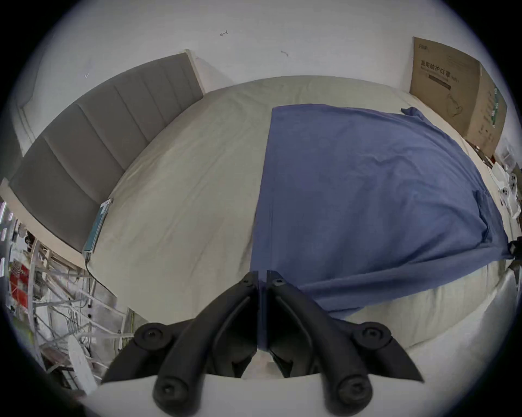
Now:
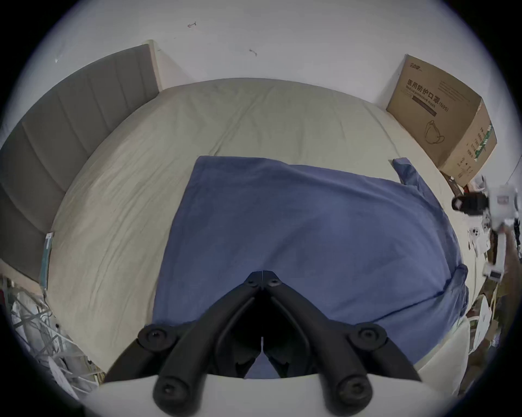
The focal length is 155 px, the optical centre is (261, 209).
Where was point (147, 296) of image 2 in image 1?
[250, 207]
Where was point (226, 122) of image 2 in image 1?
[286, 103]
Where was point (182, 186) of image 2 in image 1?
[269, 137]
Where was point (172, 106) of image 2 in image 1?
[228, 99]
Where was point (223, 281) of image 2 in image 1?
[324, 185]
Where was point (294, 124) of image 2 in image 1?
[340, 102]
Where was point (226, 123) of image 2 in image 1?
[286, 104]
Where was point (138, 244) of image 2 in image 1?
[236, 173]
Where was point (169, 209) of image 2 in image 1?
[262, 149]
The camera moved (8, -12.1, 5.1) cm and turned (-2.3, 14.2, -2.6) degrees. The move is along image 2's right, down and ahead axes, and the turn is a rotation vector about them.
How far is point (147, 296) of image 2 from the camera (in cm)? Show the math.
Same point in image 1: (250, 207)
Lens distortion: too large to triangulate
Depth ≈ 13.8 cm
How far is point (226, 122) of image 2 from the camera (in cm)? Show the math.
Same point in image 1: (286, 103)
Lens distortion: too large to triangulate
Depth ≈ 34.0 cm
